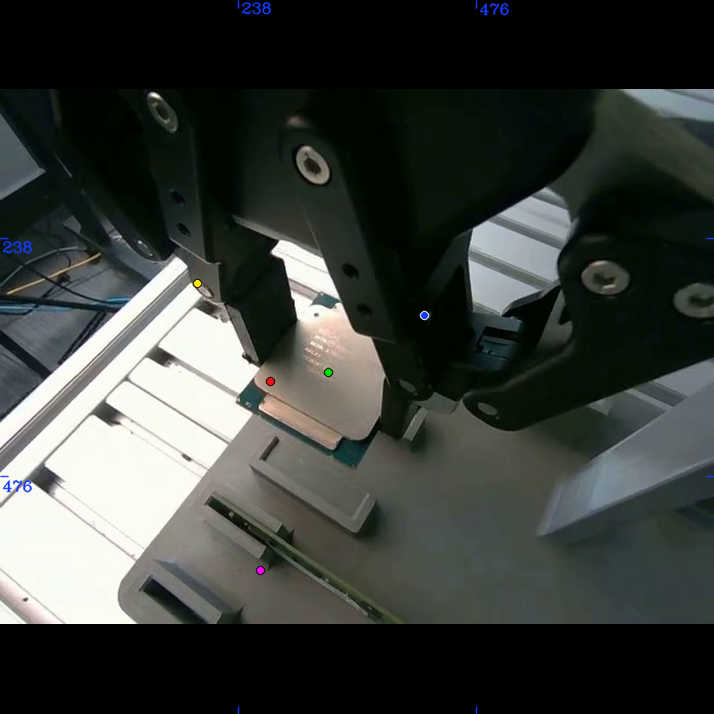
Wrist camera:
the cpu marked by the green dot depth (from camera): 14.2 centimetres
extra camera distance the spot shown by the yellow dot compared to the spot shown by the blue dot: 2.4 centimetres
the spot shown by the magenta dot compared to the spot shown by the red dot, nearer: the spot shown by the red dot
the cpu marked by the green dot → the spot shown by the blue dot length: 5.5 centimetres
